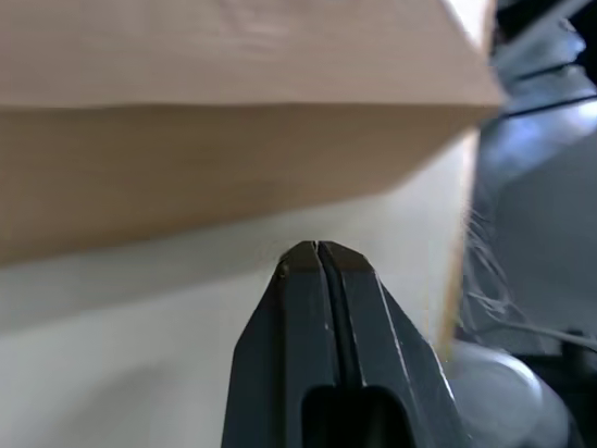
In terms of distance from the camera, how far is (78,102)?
62 mm

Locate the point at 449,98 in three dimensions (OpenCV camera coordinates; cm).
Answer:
(3.9, -3.3, 11.2)

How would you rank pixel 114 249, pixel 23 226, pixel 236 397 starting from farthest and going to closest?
pixel 114 249 → pixel 23 226 → pixel 236 397

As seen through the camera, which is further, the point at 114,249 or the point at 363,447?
the point at 114,249

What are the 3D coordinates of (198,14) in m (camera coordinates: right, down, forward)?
(-0.019, -0.040, 0.081)

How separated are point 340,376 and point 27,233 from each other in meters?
0.07

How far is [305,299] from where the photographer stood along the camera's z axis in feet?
0.23

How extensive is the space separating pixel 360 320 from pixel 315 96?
4.4 centimetres

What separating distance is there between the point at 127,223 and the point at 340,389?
2.53 inches

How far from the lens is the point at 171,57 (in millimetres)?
73

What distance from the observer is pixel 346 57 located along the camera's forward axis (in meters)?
0.10

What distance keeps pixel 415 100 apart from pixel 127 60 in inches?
2.57

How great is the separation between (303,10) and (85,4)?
0.05 meters

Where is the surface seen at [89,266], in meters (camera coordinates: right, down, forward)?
(-0.051, 0.011, 0.103)

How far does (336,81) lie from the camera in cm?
9.0

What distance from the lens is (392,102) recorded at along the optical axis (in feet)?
0.32

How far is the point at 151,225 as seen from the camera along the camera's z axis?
0.341 feet

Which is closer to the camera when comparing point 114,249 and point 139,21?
point 139,21

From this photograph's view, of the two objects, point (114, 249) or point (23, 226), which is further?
point (114, 249)

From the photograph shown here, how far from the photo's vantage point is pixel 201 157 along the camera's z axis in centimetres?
8.4

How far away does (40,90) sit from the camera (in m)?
0.06

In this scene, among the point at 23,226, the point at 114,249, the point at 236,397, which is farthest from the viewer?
the point at 114,249

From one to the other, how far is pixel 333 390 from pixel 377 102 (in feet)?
0.20
